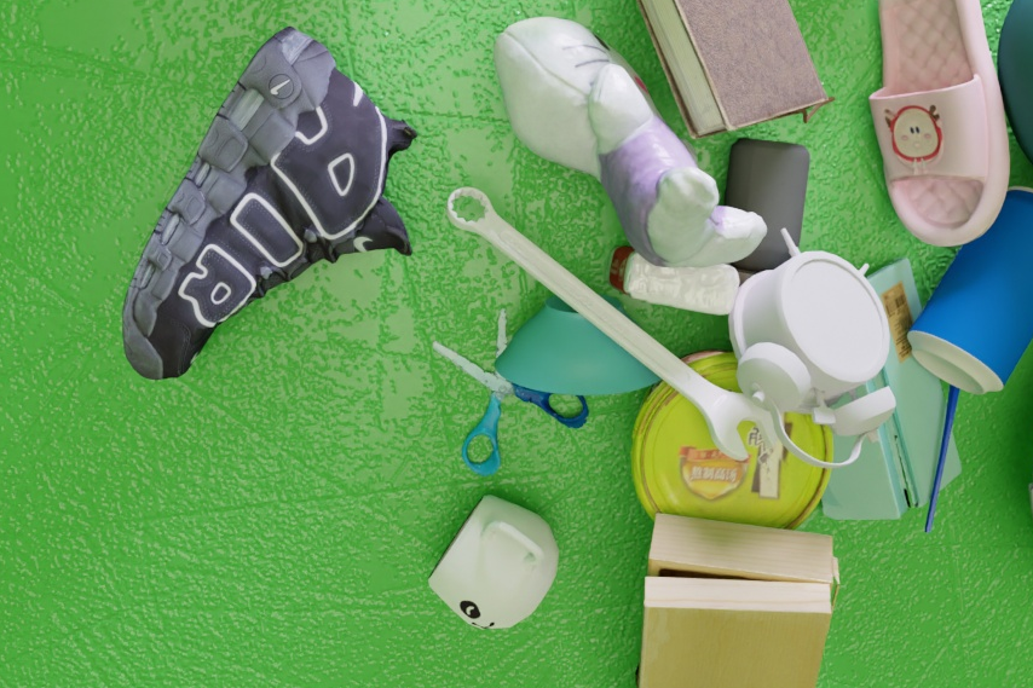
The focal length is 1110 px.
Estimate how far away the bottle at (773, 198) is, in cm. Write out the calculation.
Edge pixels: (767, 140), (750, 275)
True size parallel to the image plane ≈ 10.0 cm
Size in pixels = √((767 − 750)² + (275 − 140)²) = 136 px
Distance from the camera = focal length × true size ÷ size in pixels = 1110 × 10.0 ÷ 136 = 81.6 cm
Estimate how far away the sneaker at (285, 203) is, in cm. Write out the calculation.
Edge pixels: (328, 49), (147, 379)
True size parallel to the image plane ≈ 25.7 cm
Size in pixels = √((328 − 147)² + (379 − 49)²) = 376 px
Distance from the camera = focal length × true size ÷ size in pixels = 1110 × 25.7 ÷ 376 = 75.9 cm
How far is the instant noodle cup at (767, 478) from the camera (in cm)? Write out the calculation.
Edge pixels: (632, 440), (833, 440)
True size parallel to the image plane ≈ 14.8 cm
Size in pixels = 833 − 632 = 201 px
Distance from the camera = focal length × true size ÷ size in pixels = 1110 × 14.8 ÷ 201 = 81.7 cm
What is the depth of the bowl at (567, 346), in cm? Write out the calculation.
Edge pixels: (548, 299), (656, 383)
True size parallel to the image plane ≈ 9.6 cm
Size in pixels = √((656 − 548)² + (383 − 299)²) = 137 px
Distance from the camera = focal length × true size ÷ size in pixels = 1110 × 9.6 ÷ 137 = 77.8 cm
